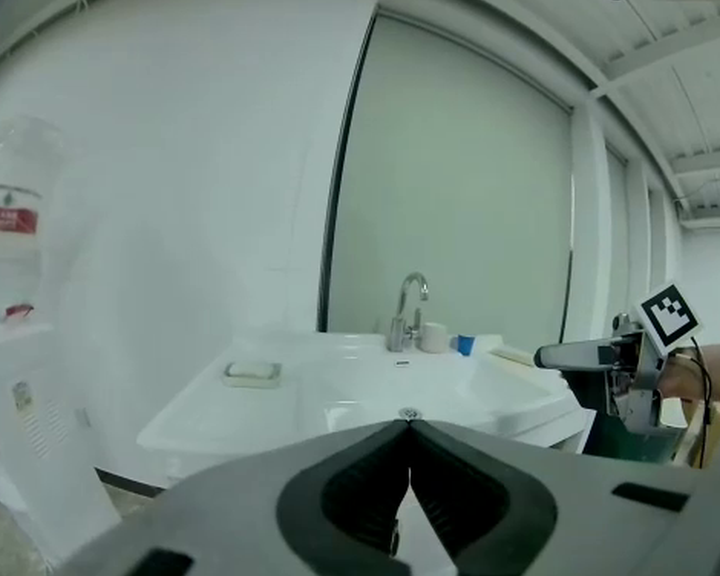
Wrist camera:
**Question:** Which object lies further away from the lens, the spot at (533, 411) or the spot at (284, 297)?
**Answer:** the spot at (284, 297)

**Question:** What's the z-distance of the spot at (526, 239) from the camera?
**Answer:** 1047 millimeters

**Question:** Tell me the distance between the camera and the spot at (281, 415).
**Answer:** 343 millimeters

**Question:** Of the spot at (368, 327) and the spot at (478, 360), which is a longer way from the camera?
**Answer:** the spot at (368, 327)

